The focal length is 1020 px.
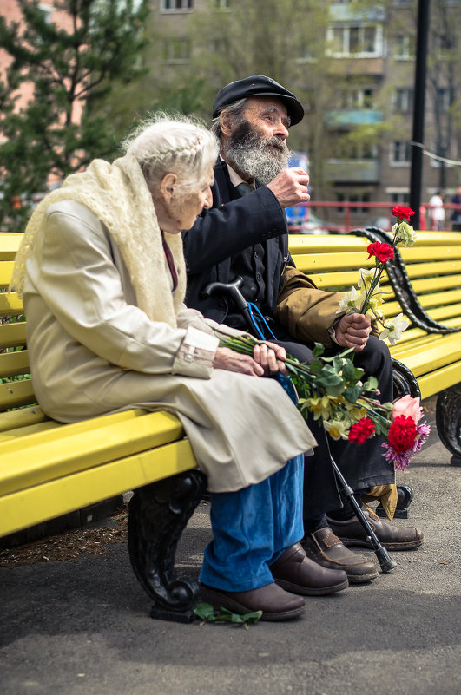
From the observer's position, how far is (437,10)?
137 feet

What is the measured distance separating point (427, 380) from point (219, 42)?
43.2 m

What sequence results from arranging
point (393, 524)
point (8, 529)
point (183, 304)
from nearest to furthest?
point (8, 529), point (183, 304), point (393, 524)

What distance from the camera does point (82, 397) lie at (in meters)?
3.17

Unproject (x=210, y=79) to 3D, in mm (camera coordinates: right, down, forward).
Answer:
(-895, -12024, 45719)

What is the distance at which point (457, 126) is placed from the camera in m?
45.6

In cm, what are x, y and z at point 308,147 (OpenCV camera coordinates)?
(388, -992, 5066)

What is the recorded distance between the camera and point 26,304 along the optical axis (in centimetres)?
328

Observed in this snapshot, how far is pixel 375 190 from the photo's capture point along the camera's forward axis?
6297 cm

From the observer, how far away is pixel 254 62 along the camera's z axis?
145 feet

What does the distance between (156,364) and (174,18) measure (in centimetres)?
6228

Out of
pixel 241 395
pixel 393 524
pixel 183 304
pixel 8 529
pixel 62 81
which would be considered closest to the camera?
pixel 8 529

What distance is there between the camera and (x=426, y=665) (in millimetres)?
3027

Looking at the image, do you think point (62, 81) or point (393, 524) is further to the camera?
point (62, 81)

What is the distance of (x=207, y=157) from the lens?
132 inches

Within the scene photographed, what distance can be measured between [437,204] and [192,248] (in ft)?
69.8

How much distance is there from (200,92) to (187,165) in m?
12.8

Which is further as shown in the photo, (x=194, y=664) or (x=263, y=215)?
(x=263, y=215)

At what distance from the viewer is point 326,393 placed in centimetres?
343

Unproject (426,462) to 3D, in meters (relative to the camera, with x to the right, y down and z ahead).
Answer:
(1.15, 0.67, 5.96)

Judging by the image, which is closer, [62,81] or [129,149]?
[129,149]

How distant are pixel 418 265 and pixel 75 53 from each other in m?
10.1

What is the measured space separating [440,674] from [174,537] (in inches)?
35.3
